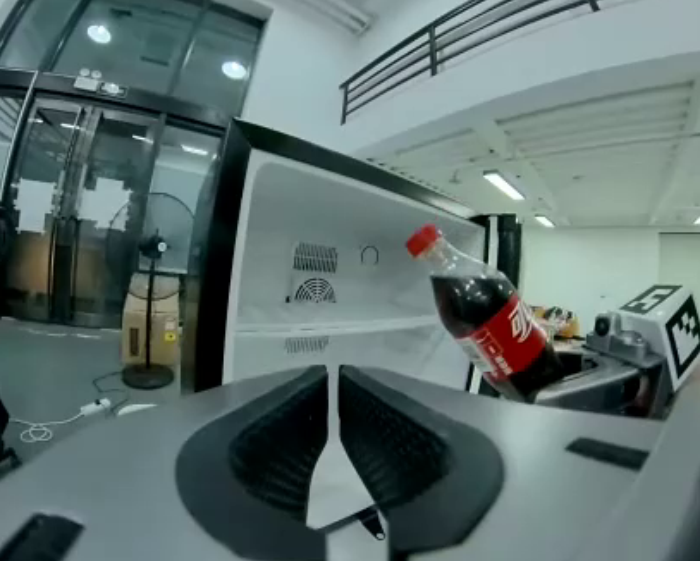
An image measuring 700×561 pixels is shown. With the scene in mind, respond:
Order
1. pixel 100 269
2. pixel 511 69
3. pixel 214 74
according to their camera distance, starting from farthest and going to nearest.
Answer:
1. pixel 214 74
2. pixel 100 269
3. pixel 511 69

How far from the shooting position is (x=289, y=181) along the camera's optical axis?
24.7 centimetres

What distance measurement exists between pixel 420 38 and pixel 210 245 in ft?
11.228

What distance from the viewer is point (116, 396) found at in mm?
1481

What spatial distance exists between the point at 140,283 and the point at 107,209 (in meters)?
0.991

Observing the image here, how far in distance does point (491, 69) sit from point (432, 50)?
0.902 m

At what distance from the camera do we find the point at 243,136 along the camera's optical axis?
0.583 ft

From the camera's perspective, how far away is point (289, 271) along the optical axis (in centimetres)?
44.8

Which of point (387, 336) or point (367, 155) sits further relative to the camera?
point (367, 155)

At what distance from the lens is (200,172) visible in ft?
8.921

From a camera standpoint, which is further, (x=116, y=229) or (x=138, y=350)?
(x=116, y=229)

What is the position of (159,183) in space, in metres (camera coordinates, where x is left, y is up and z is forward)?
(2.257, 1.082, 2.455)

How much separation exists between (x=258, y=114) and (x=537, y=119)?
3172mm

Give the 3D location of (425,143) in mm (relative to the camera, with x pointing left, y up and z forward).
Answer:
(-946, 1623, 2813)

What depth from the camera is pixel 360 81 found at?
9.901 ft

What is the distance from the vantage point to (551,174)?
113.37 inches

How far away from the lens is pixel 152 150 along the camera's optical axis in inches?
90.02

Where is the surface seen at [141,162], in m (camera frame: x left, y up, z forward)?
(2.408, 1.284, 2.255)

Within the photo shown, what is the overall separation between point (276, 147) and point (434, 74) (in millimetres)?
2770

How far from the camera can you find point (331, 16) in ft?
9.221

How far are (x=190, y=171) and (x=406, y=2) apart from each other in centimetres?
377.1

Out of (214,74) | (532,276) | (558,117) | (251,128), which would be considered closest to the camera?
(251,128)
